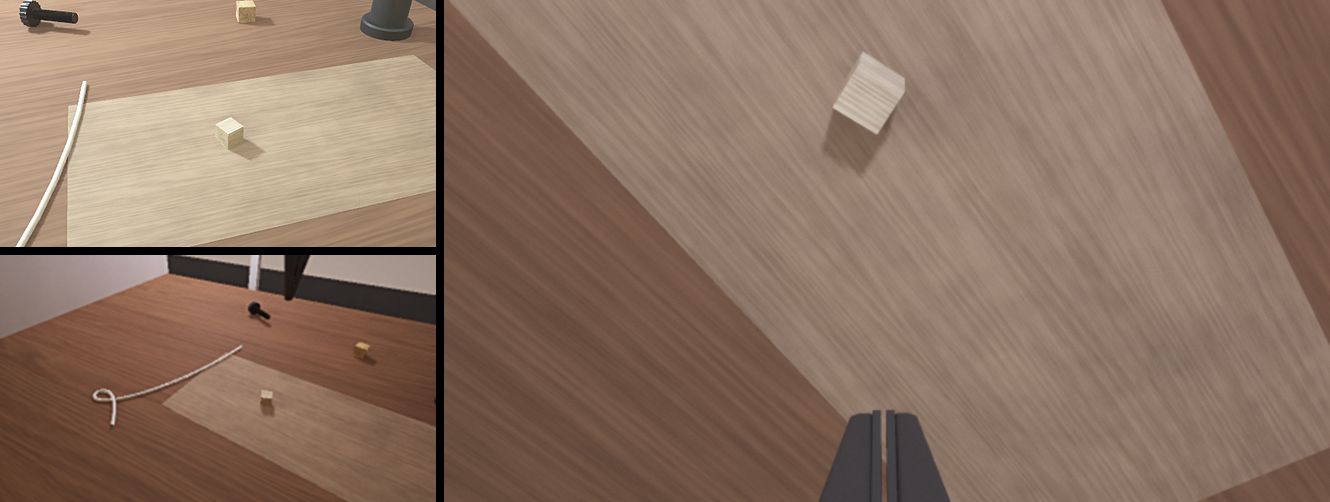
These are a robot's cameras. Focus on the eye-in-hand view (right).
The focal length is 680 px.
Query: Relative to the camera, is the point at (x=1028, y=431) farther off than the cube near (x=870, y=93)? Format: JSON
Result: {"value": true}
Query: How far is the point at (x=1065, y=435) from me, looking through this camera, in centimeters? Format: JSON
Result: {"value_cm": 43.8}
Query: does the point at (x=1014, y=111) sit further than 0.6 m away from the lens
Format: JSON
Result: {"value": false}
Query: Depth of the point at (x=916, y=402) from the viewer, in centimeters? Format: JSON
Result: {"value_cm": 42.8}
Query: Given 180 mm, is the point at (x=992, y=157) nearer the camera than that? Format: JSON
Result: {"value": false}
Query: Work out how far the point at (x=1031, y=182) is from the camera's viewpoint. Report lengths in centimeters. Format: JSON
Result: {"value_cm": 35.5}
